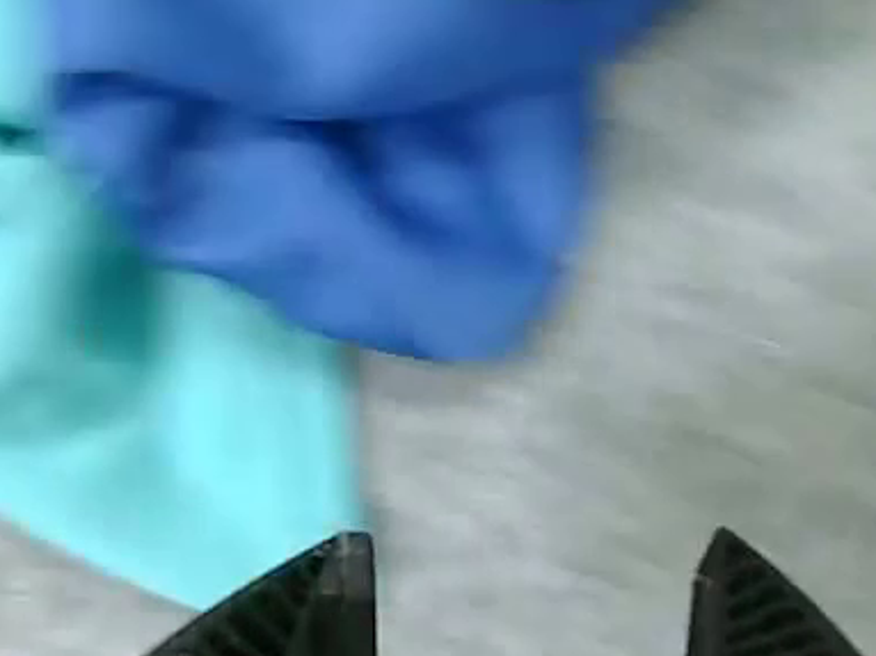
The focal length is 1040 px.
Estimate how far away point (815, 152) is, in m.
0.210
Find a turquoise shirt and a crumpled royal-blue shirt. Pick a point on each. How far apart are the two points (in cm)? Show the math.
Turquoise shirt: at (46, 373), depth ~ 18.6 cm
Crumpled royal-blue shirt: at (321, 142), depth ~ 18.2 cm
Gap in the image plane ~ 6.4 cm
Depth gap = 18.6 - 18.2 = 0.4 cm
Distance = sqrt(gap in the image plane**2 + depth gap**2) = sqrt(6.4**2 + 0.4**2) = 6.4 cm
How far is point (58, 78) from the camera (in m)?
0.167
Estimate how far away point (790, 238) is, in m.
0.209
